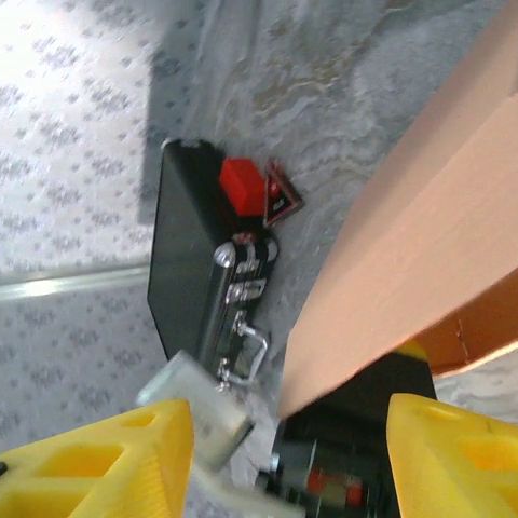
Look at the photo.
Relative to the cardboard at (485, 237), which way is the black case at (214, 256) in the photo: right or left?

left

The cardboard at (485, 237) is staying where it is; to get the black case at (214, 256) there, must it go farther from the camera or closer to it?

closer

